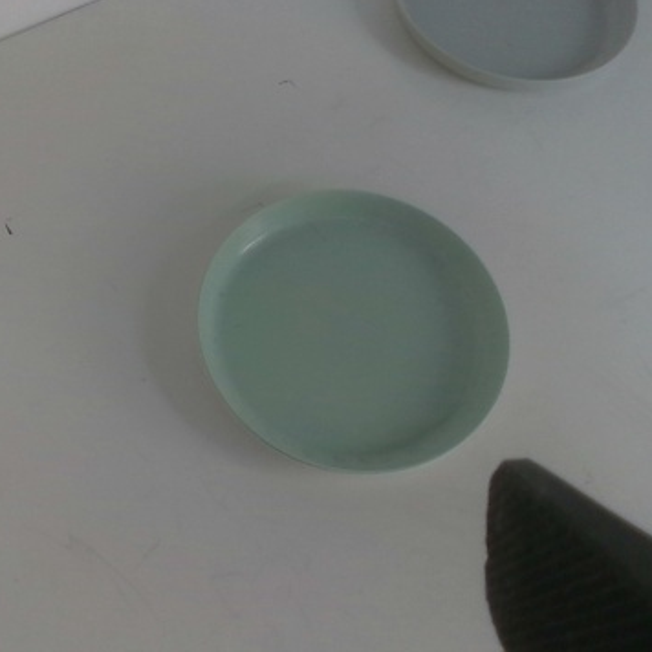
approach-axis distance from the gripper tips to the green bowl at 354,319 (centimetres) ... 39.2
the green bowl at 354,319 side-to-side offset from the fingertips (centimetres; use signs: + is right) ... 8.6
